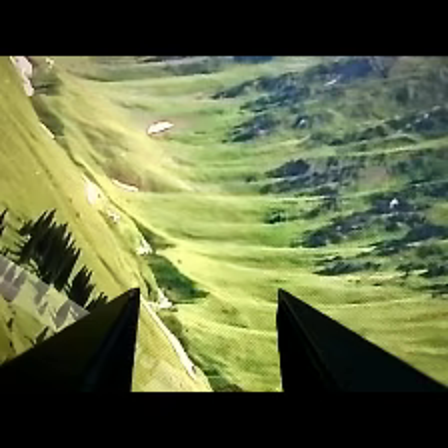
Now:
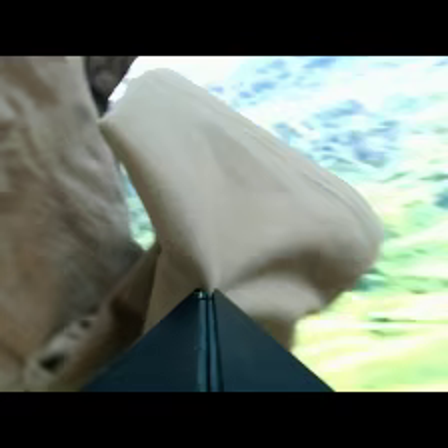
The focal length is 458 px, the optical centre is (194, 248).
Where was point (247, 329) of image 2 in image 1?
on the gripper
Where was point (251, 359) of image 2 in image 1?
on the gripper
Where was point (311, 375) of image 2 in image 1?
on the gripper
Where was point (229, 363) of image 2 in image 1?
on the gripper
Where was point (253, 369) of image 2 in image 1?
on the gripper
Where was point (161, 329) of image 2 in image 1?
on the gripper
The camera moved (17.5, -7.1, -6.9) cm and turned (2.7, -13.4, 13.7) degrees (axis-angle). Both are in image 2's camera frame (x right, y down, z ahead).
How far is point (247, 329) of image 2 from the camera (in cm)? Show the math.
Same point in image 1: it moves with the camera, so can't triangulate
Estimated depth ≈ 13.0 cm
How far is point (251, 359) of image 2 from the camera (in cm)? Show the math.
Same point in image 1: it moves with the camera, so can't triangulate
Estimated depth ≈ 11.2 cm
